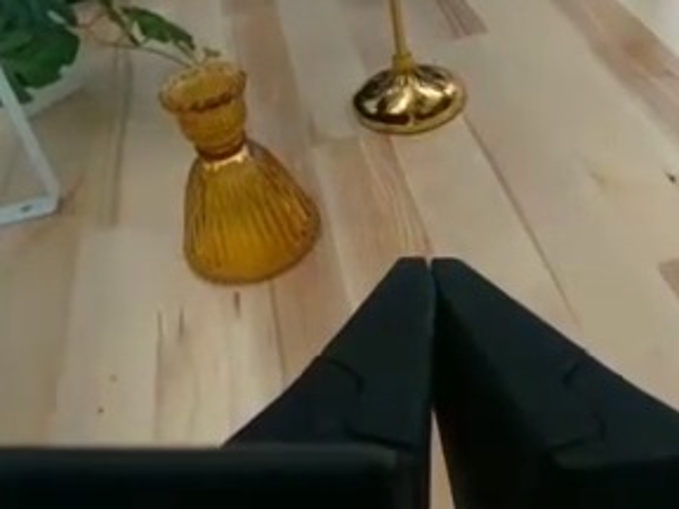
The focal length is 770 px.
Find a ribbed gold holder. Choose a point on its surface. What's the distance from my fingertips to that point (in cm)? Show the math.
Where the fingertips would meet: at (434, 300), depth ≈ 11.0 cm
Ribbed gold holder: at (251, 213), depth ≈ 36.6 cm
Forward = object depth - fingertip depth = 36.6 - 11.0 = 25.6 cm
Right of the fingertips ≈ -6.4 cm
Down from the fingertips ≈ 0.3 cm
Distance = sqrt(forward^2 + right^2 + down^2) = sqrt(25.6^2 + (-6.4)^2 + 0.3^2) = 26.4 cm
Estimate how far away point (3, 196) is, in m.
0.46
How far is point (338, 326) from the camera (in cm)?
34.1
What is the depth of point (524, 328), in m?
0.08
